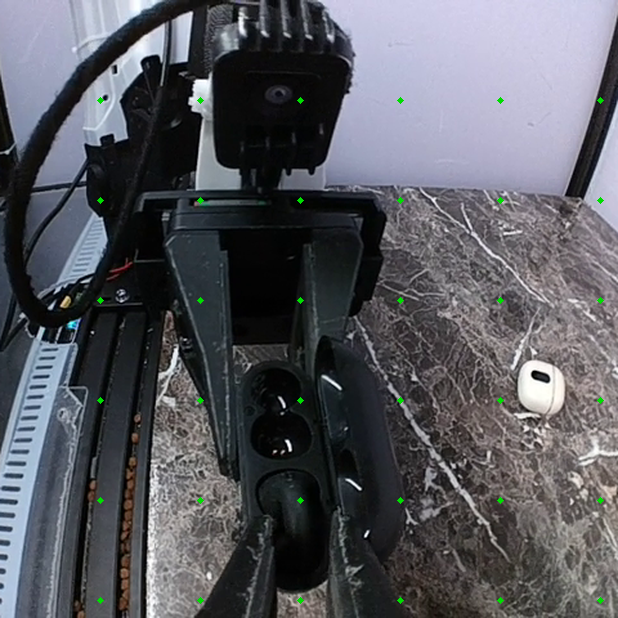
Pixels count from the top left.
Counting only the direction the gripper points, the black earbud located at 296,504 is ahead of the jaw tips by 0.7 cm.
